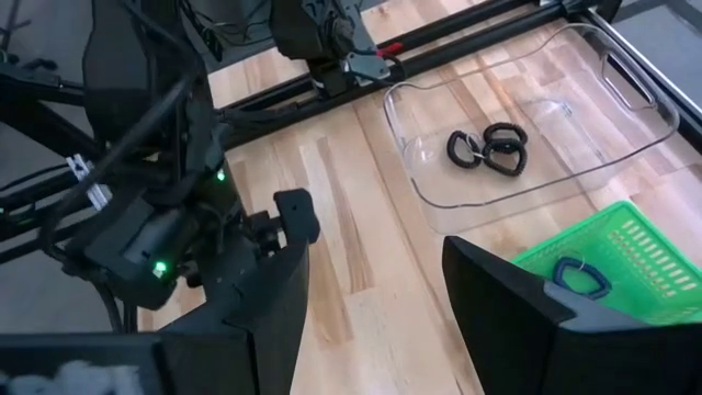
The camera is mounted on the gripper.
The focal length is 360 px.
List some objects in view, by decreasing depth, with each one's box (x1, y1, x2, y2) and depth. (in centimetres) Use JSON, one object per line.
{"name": "black coiled wristband", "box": [446, 131, 482, 169], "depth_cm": 48.0}
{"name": "black coiled wristband", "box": [483, 122, 529, 154], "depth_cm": 47.1}
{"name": "clear plastic bin", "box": [384, 24, 678, 234], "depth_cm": 46.8}
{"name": "black coiled wristband", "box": [482, 138, 528, 177], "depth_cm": 45.6}
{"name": "green plastic basket", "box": [512, 202, 702, 325], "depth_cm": 35.9}

